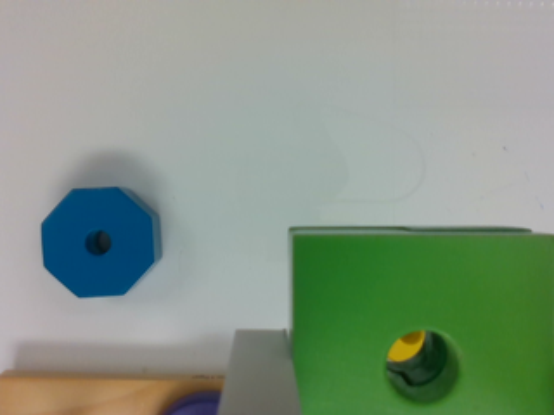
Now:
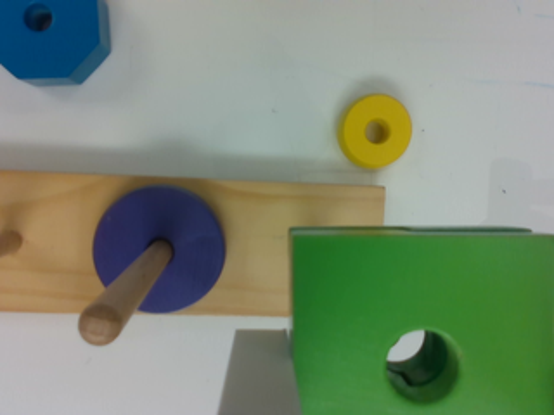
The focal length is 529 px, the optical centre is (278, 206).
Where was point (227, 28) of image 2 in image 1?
[267, 231]
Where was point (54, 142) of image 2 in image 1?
[109, 340]
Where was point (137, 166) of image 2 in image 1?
[184, 360]
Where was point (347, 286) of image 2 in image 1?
moved
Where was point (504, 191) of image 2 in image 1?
hidden
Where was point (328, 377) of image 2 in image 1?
moved
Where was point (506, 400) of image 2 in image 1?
moved
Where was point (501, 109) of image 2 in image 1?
hidden
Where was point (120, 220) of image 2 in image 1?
out of view
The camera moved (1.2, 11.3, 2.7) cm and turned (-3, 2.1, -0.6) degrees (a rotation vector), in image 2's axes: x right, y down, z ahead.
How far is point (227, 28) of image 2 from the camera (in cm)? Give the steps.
Match in image 1: (267, 231)
Lens distortion: small
Corrected for the turn = (267, 231) rotated by (3, -2.1, 0.6) degrees = (247, 203)
Shift in y = 203 - 28 = 175 px
Pixels from centre = 203 - 206 = -3 px
Depth = (focal length * move down - pixels from centre * move ahead) / shift = (529 * 11.3 - (-3) * 2.7) / 175 = (5977.7 - (-8.1)) / 175 = 5985.8 / 175 = 34.2 cm
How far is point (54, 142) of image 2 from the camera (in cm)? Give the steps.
Match in image 1: (109, 340)
Lens distortion: small
Corrected for the turn = (109, 340) rotated by (3, -2.1, 0.6) degrees = (88, 310)
Shift in y = 310 - 142 = 168 px
Pixels from centre = 310 - 206 = 104 px
Depth = (focal length * move down - pixels from centre * move ahead) / shift = (529 * 11.3 - 104 * 2.7) / 168 = (5977.7 - 280.8) / 168 = 5696.9 / 168 = 33.9 cm
